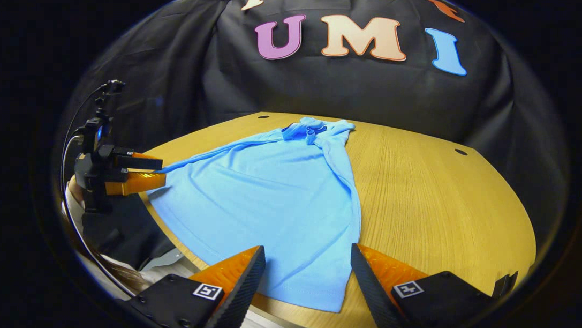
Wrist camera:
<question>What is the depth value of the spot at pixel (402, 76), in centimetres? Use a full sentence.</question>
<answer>From the lens, the spot at pixel (402, 76) is about 50.5 centimetres away.</answer>
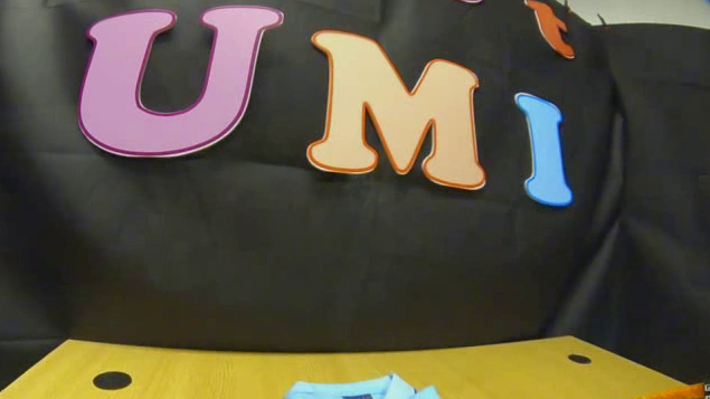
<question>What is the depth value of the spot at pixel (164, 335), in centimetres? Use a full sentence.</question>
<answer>From the lens, the spot at pixel (164, 335) is about 44.6 centimetres away.</answer>
